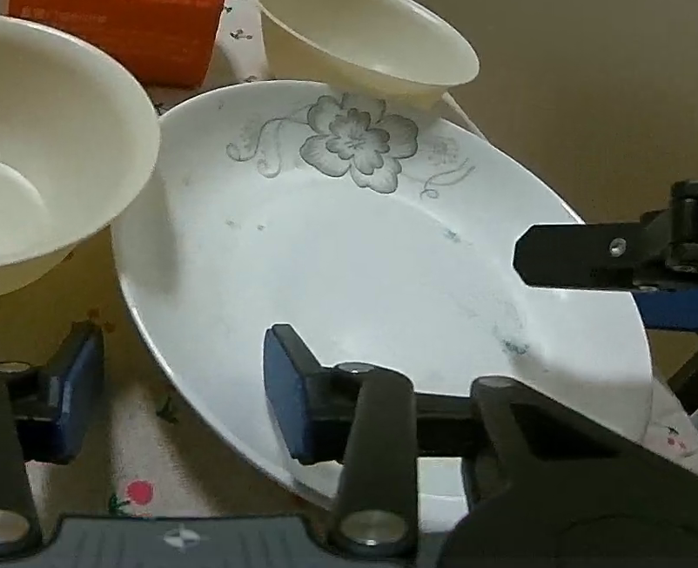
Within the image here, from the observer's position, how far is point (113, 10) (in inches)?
7.64

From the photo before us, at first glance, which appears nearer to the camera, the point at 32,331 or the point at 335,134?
the point at 32,331

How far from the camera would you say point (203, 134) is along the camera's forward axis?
19.1 cm

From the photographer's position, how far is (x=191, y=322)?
0.153 meters

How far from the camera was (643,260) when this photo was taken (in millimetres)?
133

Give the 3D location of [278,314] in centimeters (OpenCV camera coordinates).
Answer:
(-1.9, 0.8, 17.2)

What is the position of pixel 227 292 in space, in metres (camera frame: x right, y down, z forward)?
(-0.032, 0.002, 0.170)

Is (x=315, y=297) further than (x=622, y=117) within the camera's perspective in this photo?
No

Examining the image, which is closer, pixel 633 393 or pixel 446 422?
pixel 446 422

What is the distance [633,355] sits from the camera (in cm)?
19.4

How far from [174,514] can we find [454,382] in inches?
3.43

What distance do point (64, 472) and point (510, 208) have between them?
180 millimetres

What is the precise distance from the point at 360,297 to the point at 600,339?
3.30 inches

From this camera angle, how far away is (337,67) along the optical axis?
0.219 m

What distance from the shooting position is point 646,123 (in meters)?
0.435

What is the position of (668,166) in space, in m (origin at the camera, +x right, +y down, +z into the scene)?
(0.237, -0.073, 0.425)

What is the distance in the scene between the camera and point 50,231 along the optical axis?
159mm

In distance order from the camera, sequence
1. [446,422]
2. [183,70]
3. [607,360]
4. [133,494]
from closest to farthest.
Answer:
[446,422] → [133,494] → [607,360] → [183,70]

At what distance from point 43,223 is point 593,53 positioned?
444 millimetres

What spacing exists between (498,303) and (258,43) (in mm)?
160

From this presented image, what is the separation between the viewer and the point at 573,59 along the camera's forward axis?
48.4 cm

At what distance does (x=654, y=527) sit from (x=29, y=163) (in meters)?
0.173

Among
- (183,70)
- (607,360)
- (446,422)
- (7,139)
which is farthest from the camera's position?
(183,70)
